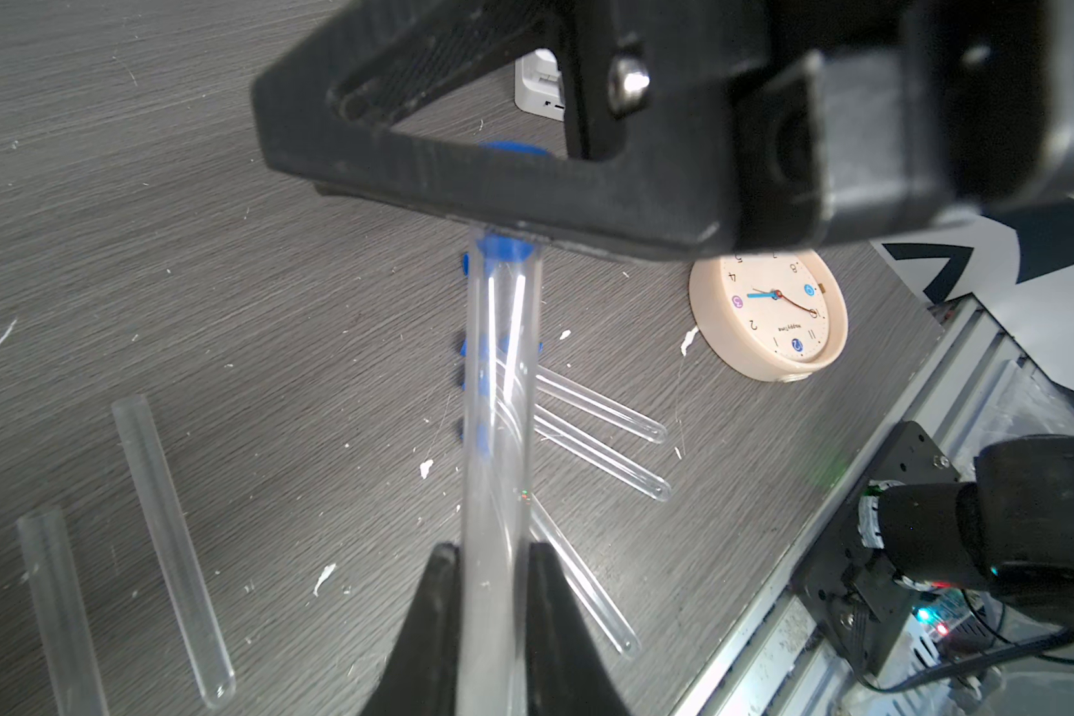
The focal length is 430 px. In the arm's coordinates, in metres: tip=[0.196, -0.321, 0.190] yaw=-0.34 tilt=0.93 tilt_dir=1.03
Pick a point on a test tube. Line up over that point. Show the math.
Test tube: at (40, 528)
Going straight down, the gripper lands at: (480, 572)
Error right in the image ≈ -0.175 m
Error up in the image ≈ 0.010 m
Image right, in the arm's axes = (cos(yaw), sin(yaw)) = (cos(-0.34), sin(-0.34)) = (0.943, -0.333)
Image up, in the arm's axes = (-sin(yaw), cos(yaw)) = (0.333, 0.943)
Move = error right × image right + error up × image up = -0.175 × (0.943, -0.333) + 0.010 × (0.333, 0.943) = (-0.162, 0.068) m
Target = tip + move = (0.196, -0.321) + (-0.162, 0.068) = (0.034, -0.253) m
Length of the move = √((-0.162)² + 0.068²) = 0.176 m
Lined up before the move (within 0.02 m)? 0.176 ≥ 0.02, so no
